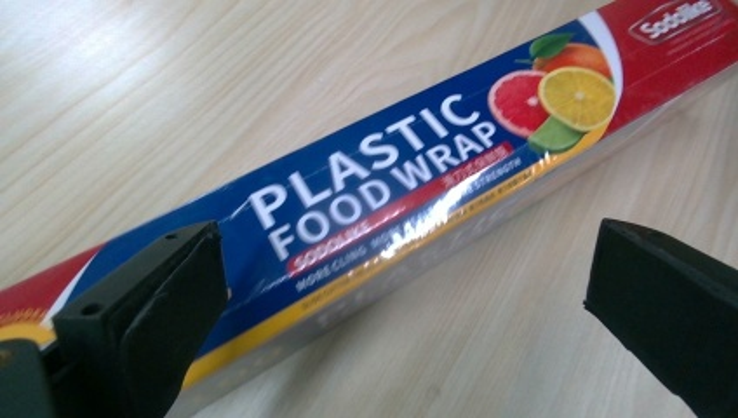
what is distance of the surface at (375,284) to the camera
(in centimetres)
12.9

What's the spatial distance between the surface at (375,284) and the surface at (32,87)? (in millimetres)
206

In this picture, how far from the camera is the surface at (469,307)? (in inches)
6.5

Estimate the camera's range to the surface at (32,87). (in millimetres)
193

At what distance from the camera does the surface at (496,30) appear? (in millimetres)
227

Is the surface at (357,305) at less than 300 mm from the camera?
yes

